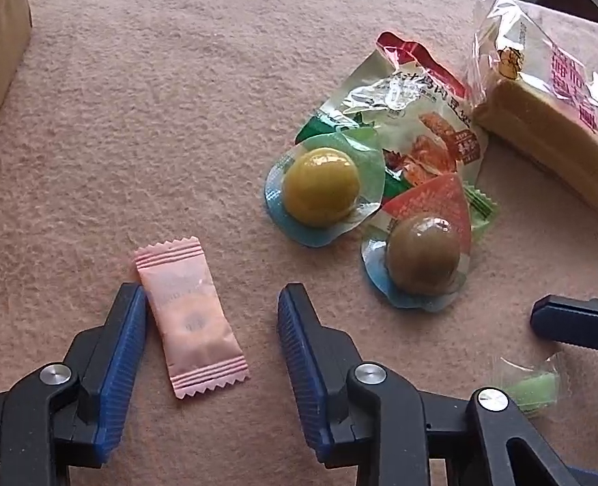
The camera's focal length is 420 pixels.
### Can you tell me whether the pink sachet at (190, 317) or the fuzzy pink cloth at (153, 89) is closer to the camera?
The pink sachet

### Can you tell me whether the point at (463, 3) or the point at (409, 484) is closer to the camera?
The point at (409, 484)

### Can you tell me whether the point at (142, 135) or the point at (353, 48) is closer to the camera?
The point at (142, 135)

### Depth estimate for the point at (203, 28), please. No need to be exact. Write numbers in words.
One hundred eighty millimetres

### distance from camera to the point at (512, 188)? No need to be exact. Write numbers in words.
One hundred seventy-eight millimetres

### Looking at this photo, what's the depth of the point at (303, 98)? No need to be exact. Write numbers in words.
One hundred seventy-two millimetres

### What's the 3D distance the fuzzy pink cloth at (153, 89) to the point at (203, 28)? No need to be exact. Write numbers in words.
Forty-nine millimetres

### Not the pixel distance, the real one: how far is the pink sachet at (190, 317) from the point at (142, 135)? No need to be exact. Write numbers in words.
Seventy-four millimetres

